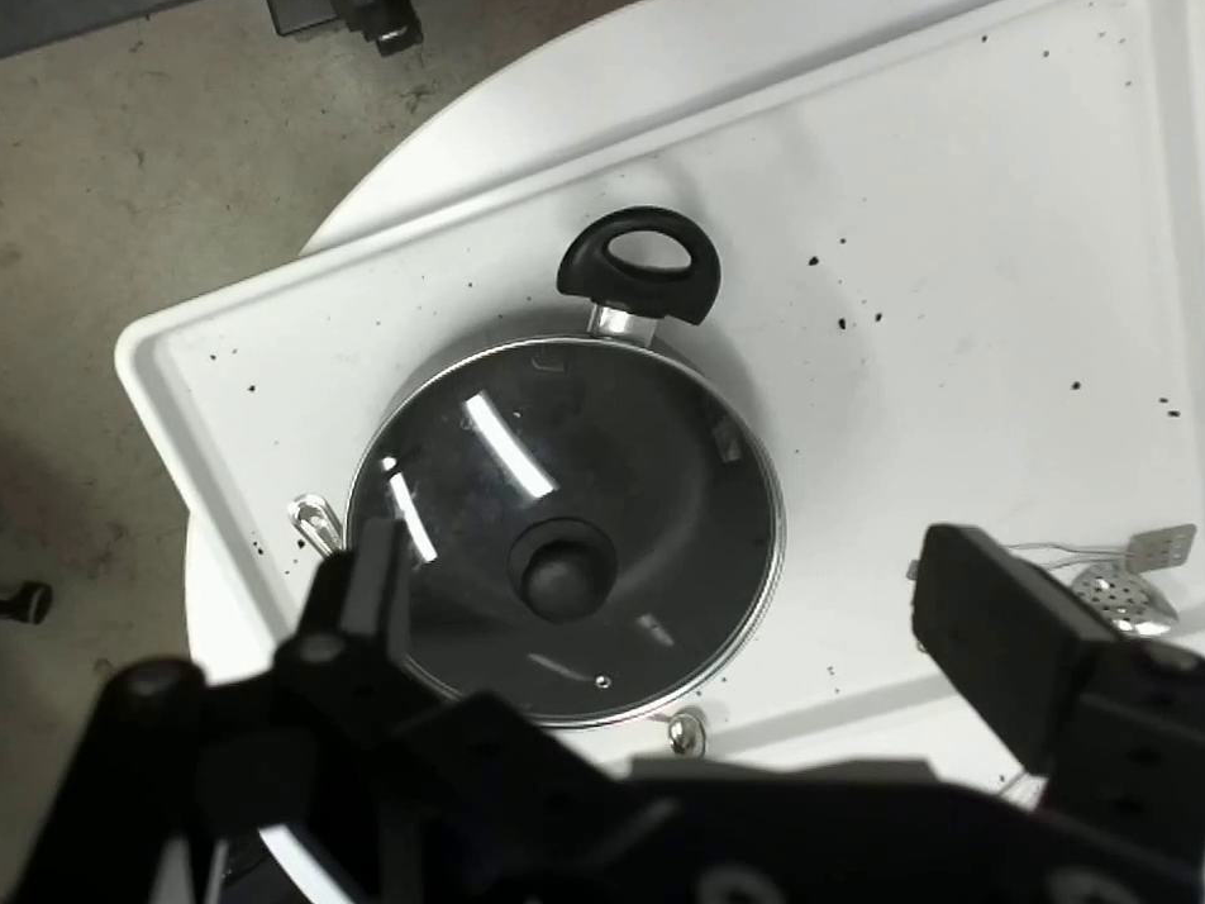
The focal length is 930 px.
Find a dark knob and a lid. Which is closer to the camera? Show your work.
Dark knob: at (568, 570), depth: about 48.3 cm
Lid: at (568, 471), depth: about 56.9 cm
Depths: 48.3 < 56.9
Answer: dark knob
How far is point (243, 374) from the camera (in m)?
0.626
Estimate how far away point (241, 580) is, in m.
0.677
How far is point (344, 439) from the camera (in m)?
0.641
